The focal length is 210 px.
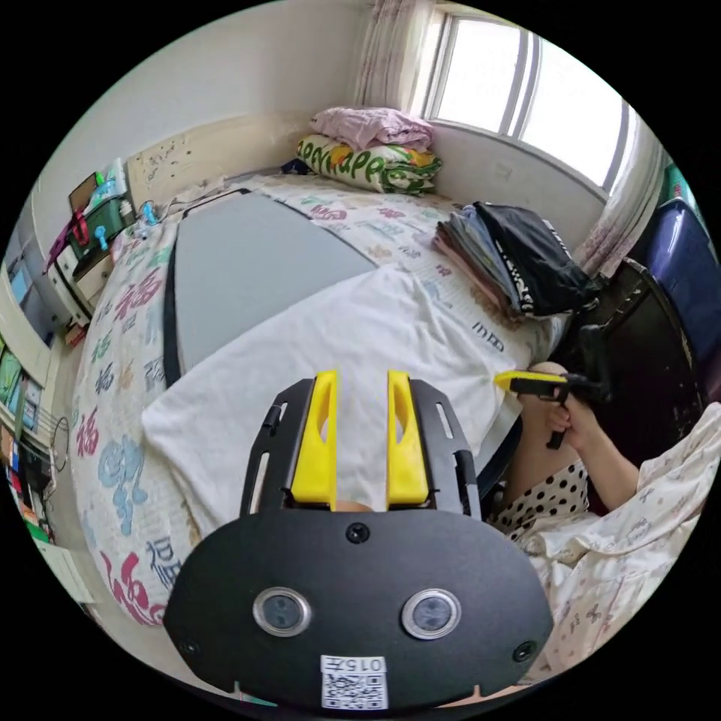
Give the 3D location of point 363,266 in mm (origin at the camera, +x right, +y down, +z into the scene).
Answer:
(4, -336, 654)

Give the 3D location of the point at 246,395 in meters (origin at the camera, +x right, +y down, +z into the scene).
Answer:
(-0.235, 0.055, 0.388)

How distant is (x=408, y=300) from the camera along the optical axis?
1.893ft

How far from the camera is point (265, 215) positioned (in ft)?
2.89

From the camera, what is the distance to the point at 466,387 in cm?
45.9

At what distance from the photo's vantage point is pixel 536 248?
565 mm

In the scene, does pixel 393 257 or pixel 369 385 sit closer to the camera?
pixel 369 385

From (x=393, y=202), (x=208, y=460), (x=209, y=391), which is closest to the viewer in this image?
(x=208, y=460)

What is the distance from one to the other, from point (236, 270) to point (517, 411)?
37.76 inches

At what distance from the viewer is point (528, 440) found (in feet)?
1.68

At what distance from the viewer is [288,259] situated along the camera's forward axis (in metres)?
0.65

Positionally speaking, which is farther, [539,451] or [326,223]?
[326,223]

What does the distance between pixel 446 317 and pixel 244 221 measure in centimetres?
110.9

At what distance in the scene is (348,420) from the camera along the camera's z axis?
37.8 cm

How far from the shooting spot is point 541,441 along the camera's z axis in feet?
1.55

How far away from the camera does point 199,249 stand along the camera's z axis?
2.291 feet

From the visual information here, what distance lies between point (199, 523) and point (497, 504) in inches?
33.44

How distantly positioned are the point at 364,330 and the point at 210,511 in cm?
49.6

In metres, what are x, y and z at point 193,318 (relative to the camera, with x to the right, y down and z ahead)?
(-0.500, -0.146, 0.494)

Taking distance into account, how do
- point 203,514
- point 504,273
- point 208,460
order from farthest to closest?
point 504,273
point 208,460
point 203,514

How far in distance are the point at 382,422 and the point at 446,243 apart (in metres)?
0.88

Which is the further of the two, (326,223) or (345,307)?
(326,223)

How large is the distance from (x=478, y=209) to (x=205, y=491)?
4.057ft
